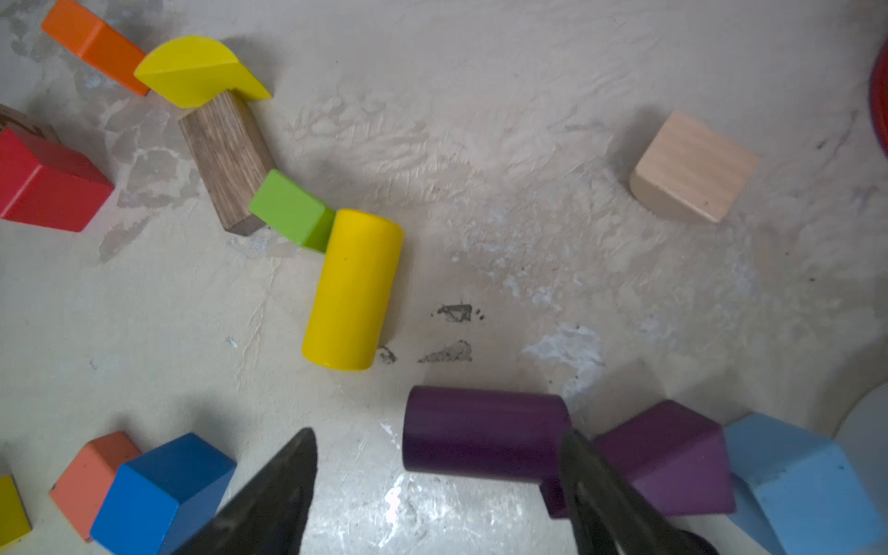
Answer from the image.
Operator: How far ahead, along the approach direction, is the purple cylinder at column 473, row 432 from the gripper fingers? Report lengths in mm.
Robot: Approx. 16 millimeters.
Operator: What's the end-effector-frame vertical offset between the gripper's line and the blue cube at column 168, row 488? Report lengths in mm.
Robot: Down: 39 millimeters.
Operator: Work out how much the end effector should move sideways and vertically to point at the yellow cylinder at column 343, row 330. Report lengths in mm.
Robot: Left: 39 millimeters, then up: 15 millimeters.
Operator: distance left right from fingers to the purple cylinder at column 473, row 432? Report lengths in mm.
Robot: Right: 12 millimeters.
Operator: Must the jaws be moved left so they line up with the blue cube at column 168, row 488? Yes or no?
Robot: Yes.
